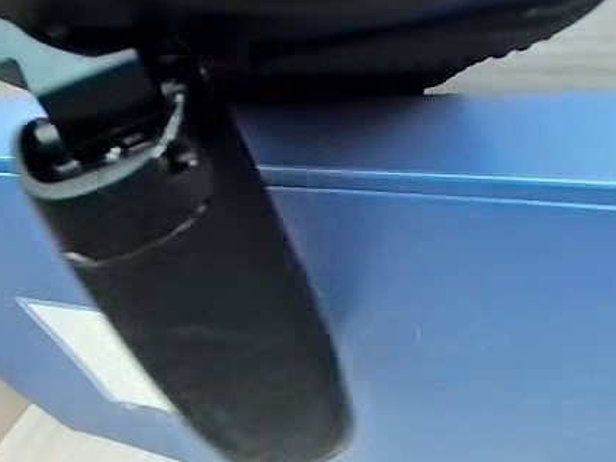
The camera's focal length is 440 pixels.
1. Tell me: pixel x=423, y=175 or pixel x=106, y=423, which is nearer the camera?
pixel x=423, y=175
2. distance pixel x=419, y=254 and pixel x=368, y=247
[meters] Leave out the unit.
0.010
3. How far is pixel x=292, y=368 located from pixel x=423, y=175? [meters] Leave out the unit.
0.041
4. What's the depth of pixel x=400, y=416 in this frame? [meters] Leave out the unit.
0.137
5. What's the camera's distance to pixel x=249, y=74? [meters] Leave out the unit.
0.073
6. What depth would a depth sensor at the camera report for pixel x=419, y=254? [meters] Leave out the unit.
0.087
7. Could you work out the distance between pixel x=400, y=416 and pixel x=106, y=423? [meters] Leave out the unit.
0.194
